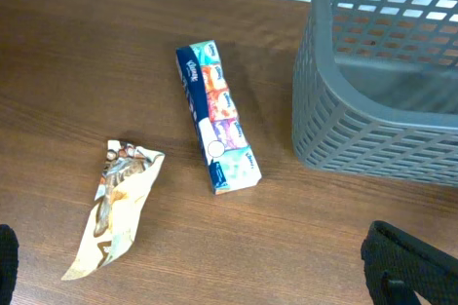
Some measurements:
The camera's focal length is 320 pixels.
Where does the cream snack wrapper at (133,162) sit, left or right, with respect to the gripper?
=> left
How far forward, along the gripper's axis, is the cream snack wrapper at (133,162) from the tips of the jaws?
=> approx. 33.6 centimetres
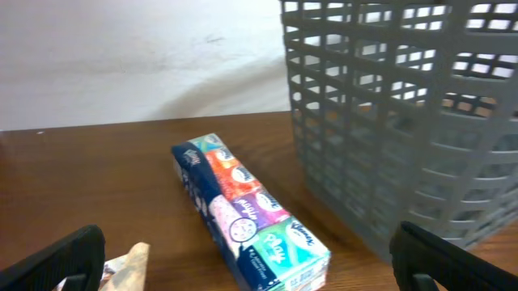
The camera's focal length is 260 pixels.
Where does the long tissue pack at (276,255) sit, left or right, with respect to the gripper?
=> right
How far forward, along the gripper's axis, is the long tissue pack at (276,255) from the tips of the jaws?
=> approx. 8.6 centimetres
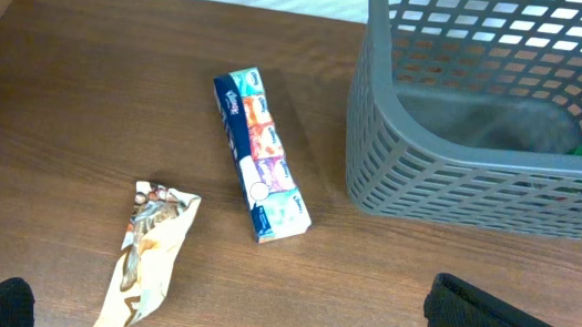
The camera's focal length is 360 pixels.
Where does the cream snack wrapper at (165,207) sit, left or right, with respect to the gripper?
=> left
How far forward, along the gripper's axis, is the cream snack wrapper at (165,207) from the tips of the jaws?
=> approx. 33.7 centimetres
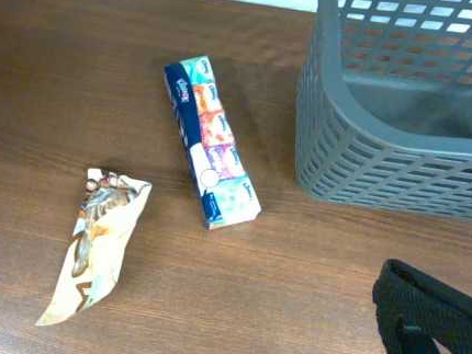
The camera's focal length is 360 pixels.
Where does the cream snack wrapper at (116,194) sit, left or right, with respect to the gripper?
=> left
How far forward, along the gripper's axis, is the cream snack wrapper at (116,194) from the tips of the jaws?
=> approx. 33.7 centimetres
